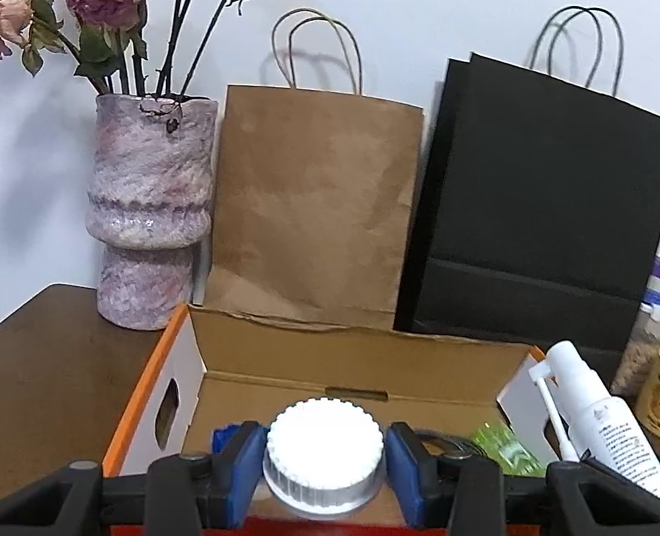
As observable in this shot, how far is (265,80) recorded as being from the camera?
0.533 m

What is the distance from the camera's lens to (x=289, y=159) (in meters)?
0.504

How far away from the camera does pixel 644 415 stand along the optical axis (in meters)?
0.470

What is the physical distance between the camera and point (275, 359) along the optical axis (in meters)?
0.441

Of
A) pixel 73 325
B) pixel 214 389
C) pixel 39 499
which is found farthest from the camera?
pixel 73 325

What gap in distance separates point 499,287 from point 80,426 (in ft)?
1.317

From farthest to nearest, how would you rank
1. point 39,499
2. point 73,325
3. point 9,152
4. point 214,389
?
1. point 9,152
2. point 73,325
3. point 214,389
4. point 39,499

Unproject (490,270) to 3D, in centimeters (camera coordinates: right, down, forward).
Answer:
(15.8, 0.1, 47.5)

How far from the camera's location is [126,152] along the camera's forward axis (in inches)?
17.00

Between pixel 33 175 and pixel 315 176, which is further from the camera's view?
pixel 33 175

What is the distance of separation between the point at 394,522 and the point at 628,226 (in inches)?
15.75

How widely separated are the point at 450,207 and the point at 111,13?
0.345m

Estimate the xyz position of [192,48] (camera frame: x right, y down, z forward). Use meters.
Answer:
(-0.155, -0.253, 0.521)

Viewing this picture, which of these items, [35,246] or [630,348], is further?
[35,246]

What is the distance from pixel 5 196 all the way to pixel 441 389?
1.977 feet

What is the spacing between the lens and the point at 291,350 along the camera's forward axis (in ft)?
1.441

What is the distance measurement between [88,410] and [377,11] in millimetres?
493

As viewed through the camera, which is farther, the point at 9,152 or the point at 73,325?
the point at 9,152

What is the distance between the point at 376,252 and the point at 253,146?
0.169 metres

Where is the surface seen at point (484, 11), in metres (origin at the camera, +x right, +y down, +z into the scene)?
(0.175, -0.296, 0.500)

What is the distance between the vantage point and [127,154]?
43.2cm

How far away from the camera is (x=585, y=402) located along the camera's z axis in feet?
0.582

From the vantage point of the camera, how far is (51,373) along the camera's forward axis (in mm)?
399
